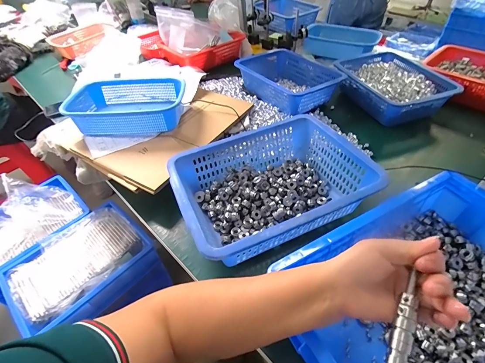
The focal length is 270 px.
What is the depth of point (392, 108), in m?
0.792
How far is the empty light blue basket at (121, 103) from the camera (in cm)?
72.3
